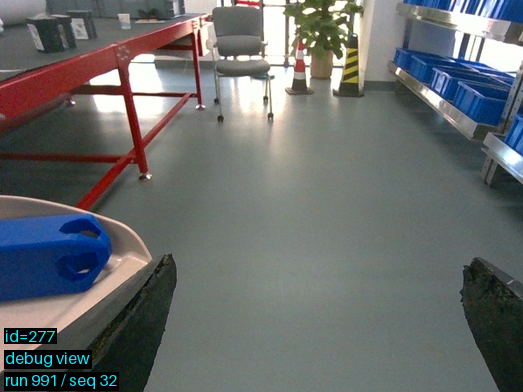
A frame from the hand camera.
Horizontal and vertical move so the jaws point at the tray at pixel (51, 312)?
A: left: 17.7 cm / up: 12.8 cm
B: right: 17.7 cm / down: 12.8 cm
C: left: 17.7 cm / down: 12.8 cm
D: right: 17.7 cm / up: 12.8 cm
C
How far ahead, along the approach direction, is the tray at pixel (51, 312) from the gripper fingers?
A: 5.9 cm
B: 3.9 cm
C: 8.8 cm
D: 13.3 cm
C
